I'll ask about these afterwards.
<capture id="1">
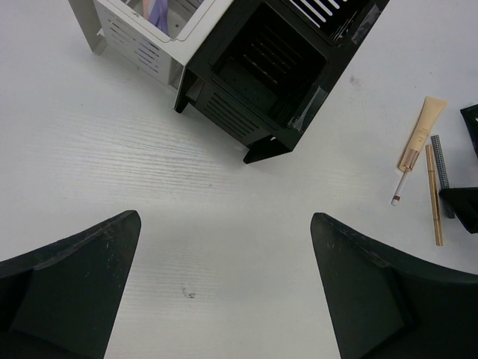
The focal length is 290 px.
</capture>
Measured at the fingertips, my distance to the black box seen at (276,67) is 0.210 metres.
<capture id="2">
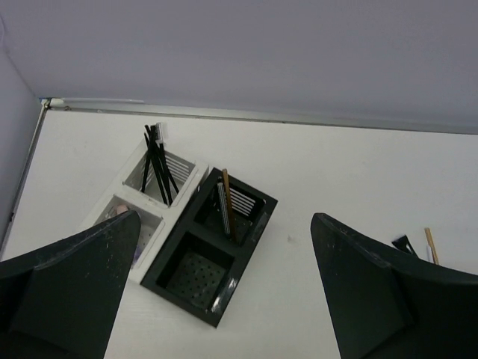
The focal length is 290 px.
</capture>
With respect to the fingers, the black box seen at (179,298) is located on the left.
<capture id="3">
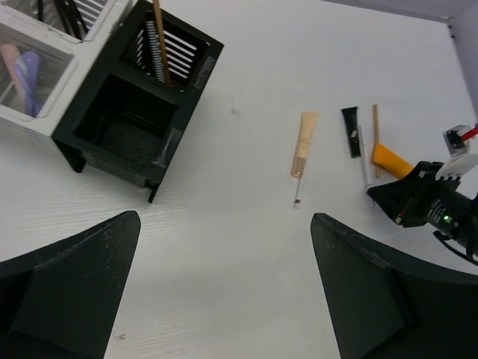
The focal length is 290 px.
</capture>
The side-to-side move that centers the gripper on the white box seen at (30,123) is 0.180 metres left.
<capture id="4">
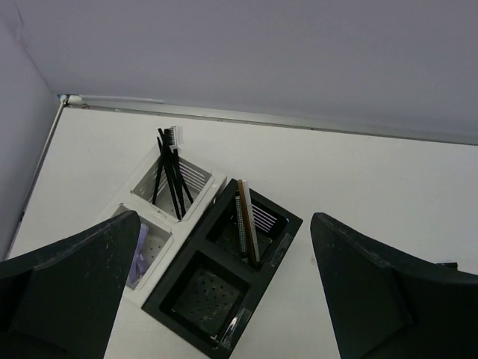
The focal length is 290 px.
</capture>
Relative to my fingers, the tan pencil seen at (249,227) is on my right.
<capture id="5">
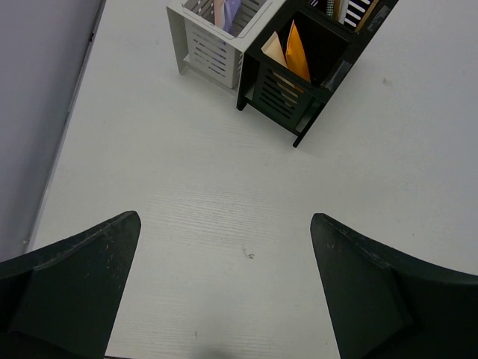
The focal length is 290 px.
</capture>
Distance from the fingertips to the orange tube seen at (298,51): 0.264 metres.
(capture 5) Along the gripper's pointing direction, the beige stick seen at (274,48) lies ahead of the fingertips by 0.239 metres.
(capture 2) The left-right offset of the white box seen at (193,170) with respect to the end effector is 0.058 metres left.
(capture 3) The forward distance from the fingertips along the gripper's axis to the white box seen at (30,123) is 0.123 metres.
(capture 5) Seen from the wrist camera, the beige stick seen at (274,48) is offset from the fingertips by 0.047 metres right.
